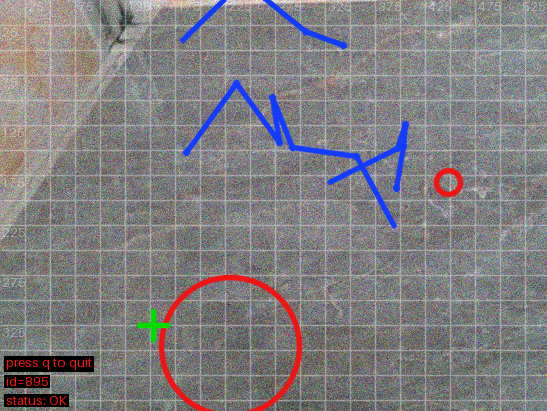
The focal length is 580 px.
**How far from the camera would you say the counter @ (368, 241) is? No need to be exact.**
13 inches.

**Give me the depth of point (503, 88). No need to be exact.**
15 inches.

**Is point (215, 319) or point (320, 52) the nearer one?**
Point (215, 319).

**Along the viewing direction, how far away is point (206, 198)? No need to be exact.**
15 inches.

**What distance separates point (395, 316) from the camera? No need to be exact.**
12 inches.

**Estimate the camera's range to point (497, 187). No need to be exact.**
13 inches.

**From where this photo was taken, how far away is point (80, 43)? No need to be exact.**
23 inches.

